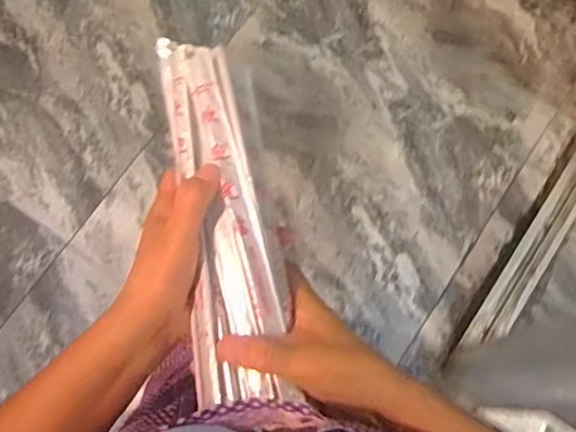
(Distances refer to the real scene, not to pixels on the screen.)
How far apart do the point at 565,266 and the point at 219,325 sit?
4.465ft

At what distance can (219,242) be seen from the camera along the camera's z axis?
42.1cm

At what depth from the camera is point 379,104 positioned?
64.07 inches

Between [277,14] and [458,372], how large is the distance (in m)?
1.020

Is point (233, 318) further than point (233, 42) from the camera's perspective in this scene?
No

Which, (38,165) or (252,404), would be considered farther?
(38,165)

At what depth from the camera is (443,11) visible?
1765 millimetres

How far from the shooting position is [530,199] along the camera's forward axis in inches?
60.91

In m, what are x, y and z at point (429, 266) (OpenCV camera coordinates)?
(0.342, 0.123, 1.533)

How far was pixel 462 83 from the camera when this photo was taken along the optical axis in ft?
5.450

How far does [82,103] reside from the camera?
1.640 meters

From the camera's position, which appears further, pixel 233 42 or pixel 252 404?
pixel 233 42

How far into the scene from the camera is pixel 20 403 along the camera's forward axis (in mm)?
400

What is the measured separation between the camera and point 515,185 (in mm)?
1569

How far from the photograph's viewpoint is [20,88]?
1.661 metres

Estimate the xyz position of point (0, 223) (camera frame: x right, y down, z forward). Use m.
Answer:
(-0.724, 0.018, 1.570)

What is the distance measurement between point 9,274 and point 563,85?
4.855ft

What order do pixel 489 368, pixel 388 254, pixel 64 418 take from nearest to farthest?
pixel 64 418
pixel 489 368
pixel 388 254

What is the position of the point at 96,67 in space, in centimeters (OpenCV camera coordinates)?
(-51.3, -39.5, 166.6)

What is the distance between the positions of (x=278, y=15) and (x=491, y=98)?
0.605 m

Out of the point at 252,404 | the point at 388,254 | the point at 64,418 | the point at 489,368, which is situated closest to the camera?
the point at 252,404

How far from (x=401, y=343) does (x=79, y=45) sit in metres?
1.137

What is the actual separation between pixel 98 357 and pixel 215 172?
0.143 meters
